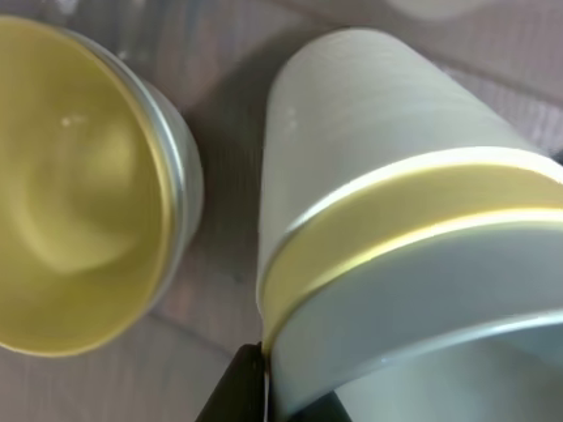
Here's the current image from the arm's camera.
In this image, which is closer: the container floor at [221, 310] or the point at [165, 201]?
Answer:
The closer one is the point at [165, 201].
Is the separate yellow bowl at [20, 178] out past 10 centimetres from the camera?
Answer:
yes
